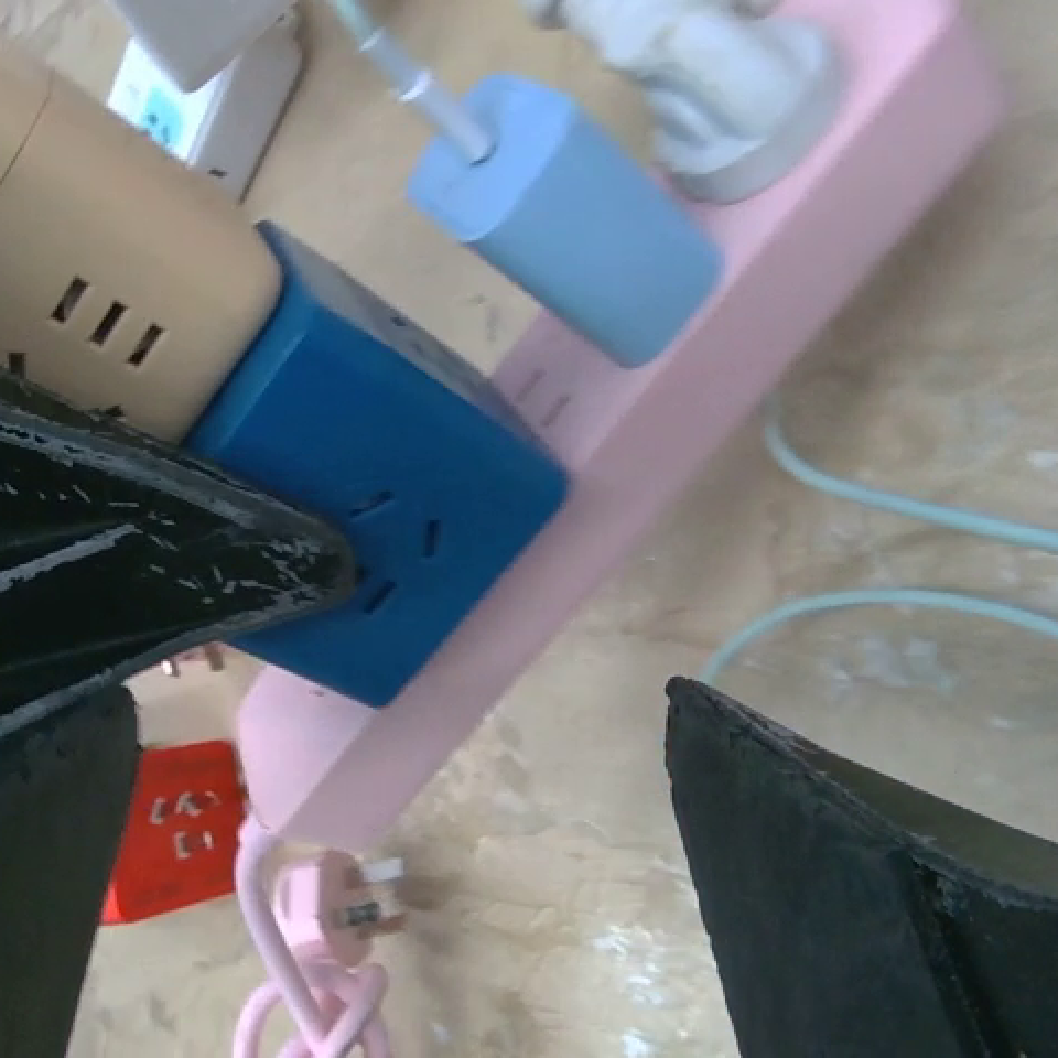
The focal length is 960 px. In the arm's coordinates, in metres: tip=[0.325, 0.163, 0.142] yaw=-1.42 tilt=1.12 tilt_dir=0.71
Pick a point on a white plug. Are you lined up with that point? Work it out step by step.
White plug: at (693, 56)
Where the gripper would land if lowered straight down: (773, 669)
Offset right in the picture ≈ 0.033 m, after correcting for the viewing angle (in raw pixels, the point is left of the landing spot)
Offset up in the picture ≈ 0.104 m
Picture right, in the arm's axes = (cos(yaw), sin(yaw)) = (cos(-1.42), sin(-1.42)) = (0.150, -0.989)
Picture up, in the arm's axes = (-sin(yaw), cos(yaw)) = (0.989, 0.150)
Move = offset right · picture right + offset up · picture up = 0.033 · (0.150, -0.989) + 0.104 · (0.989, 0.150) = (0.108, -0.017) m
New position = tip + move = (0.325, 0.163) + (0.108, -0.017) = (0.433, 0.146) m
Distance to move = √(0.108² + (-0.017)²) = 0.109 m
Lined up (within 0.02 m)? 0.109 ≥ 0.02, so no
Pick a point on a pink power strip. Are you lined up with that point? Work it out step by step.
Pink power strip: at (887, 109)
Where the gripper would land if lowered straight down: (773, 669)
Offset right in the picture ≈ 0.054 m
Offset up in the picture ≈ 0.096 m
Picture right, in the arm's axes = (cos(yaw), sin(yaw)) = (cos(-1.42), sin(-1.42)) = (0.150, -0.989)
Picture up, in the arm's axes = (-sin(yaw), cos(yaw)) = (0.989, 0.150)
Move = offset right · picture right + offset up · picture up = 0.054 · (0.150, -0.989) + 0.096 · (0.989, 0.150) = (0.103, -0.039) m
New position = tip + move = (0.325, 0.163) + (0.103, -0.039) = (0.428, 0.124) m
Distance to move = √(0.103² + (-0.039)²) = 0.110 m
Lined up (within 0.02 m)? 0.110 ≥ 0.02, so no
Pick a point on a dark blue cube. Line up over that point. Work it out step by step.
Dark blue cube: at (382, 488)
Where the gripper would land if lowered straight down: (773, 669)
Offset right in the picture ≈ -0.004 m
Offset up in the picture ≈ 0.035 m
Picture right, in the arm's axes = (cos(yaw), sin(yaw)) = (cos(-1.42), sin(-1.42)) = (0.150, -0.989)
Picture up, in the arm's axes = (-sin(yaw), cos(yaw)) = (0.989, 0.150)
Move = offset right · picture right + offset up · picture up = -0.004 · (0.150, -0.989) + 0.035 · (0.989, 0.150) = (0.034, 0.009) m
New position = tip + move = (0.325, 0.163) + (0.034, 0.009) = (0.359, 0.172) m
Distance to move = √(0.034² + 0.009²) = 0.035 m
Lined up before moving (within 0.02 m)? 0.035 ≥ 0.02, so no
